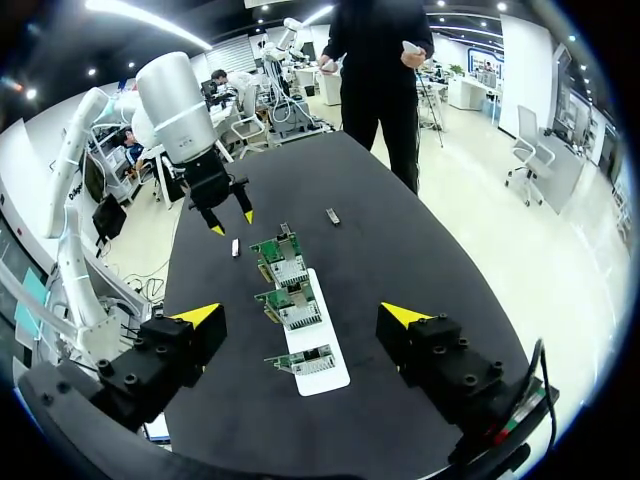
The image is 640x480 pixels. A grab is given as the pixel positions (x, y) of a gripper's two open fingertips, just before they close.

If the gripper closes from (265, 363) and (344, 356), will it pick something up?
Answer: Yes

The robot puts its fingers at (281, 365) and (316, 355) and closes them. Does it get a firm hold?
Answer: No

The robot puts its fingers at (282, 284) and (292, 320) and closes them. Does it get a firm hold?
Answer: Yes

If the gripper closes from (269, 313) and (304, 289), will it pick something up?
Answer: No

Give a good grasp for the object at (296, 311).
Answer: [[257, 310], [320, 288]]

